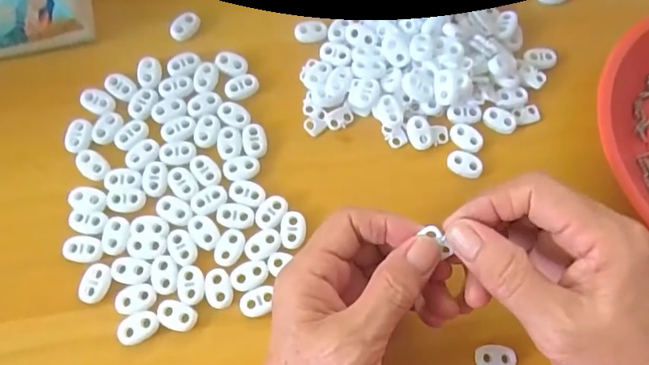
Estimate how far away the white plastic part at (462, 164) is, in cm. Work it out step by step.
Endpoints: (446, 158), (482, 170)
Physical size ≈ 2.4 cm
Size in pixels = √((482 - 446)² + (170 - 158)²) = 38 px
Focal length ≈ 510 px
Distance = focal length · physical size / size in pixels = 510 · 2.4 / 38 = 32.2 cm
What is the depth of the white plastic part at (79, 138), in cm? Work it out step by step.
Endpoints: (77, 118), (77, 153)
Physical size ≈ 2.2 cm
Size in pixels = 153 - 118 = 35 px
Distance = focal length · physical size / size in pixels = 510 · 2.2 / 35 = 32.1 cm
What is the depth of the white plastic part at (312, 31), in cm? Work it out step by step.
Endpoints: (293, 31), (327, 31)
Physical size ≈ 2.3 cm
Size in pixels = 327 - 293 = 34 px
Distance = focal length · physical size / size in pixels = 510 · 2.3 / 34 = 34.5 cm
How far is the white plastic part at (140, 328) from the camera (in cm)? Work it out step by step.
Endpoints: (117, 339), (156, 315)
Physical size ≈ 2.5 cm
Size in pixels = √((156 - 117)² + (339 - 315)²) = 46 px
Distance = focal length · physical size / size in pixels = 510 · 2.5 / 46 = 27.7 cm
